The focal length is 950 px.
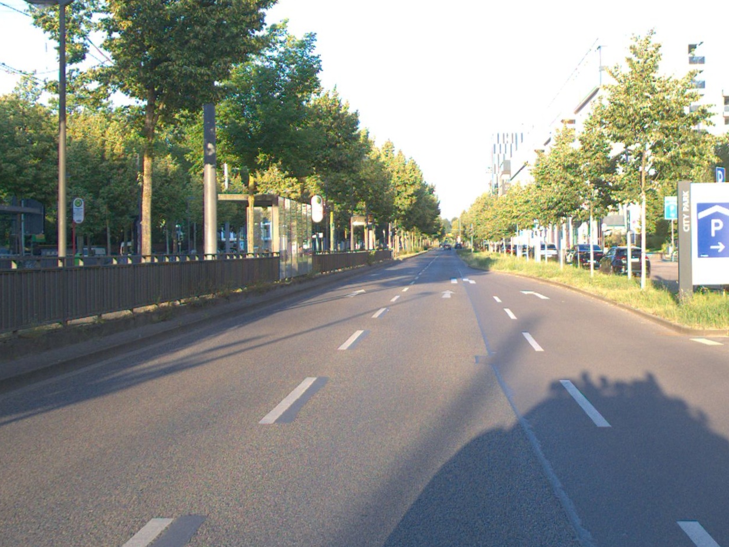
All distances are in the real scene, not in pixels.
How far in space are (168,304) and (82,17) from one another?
19.0 ft

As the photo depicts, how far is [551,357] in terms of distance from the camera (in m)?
12.9

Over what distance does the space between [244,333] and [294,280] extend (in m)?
15.7

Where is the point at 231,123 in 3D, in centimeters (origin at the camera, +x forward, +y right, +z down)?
(2914, -403, -435)

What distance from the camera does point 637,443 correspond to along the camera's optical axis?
7232 mm

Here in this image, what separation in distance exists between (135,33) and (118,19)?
1.32 feet

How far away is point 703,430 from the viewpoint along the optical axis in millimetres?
7692

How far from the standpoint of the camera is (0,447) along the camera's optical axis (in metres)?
7.32

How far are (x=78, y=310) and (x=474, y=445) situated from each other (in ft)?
27.4

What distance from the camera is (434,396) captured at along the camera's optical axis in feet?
31.7

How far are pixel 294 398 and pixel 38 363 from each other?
350 centimetres

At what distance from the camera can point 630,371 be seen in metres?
11.4

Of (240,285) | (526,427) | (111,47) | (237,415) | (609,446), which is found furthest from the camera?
(240,285)

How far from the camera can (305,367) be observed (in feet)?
38.8

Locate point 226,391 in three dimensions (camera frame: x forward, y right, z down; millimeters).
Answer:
(10100, -1439, 1173)

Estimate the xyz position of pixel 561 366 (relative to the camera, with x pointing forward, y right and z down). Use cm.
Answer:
(1197, 251, 113)

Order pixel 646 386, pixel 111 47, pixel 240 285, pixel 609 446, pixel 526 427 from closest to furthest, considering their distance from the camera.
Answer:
pixel 609 446 < pixel 526 427 < pixel 646 386 < pixel 111 47 < pixel 240 285

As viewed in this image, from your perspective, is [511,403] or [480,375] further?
[480,375]

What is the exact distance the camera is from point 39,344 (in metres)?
12.3

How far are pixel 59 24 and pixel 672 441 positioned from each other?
15126 mm

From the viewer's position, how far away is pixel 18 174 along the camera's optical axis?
1512 inches

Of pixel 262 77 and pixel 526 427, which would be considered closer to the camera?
pixel 526 427

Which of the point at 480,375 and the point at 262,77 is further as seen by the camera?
the point at 262,77
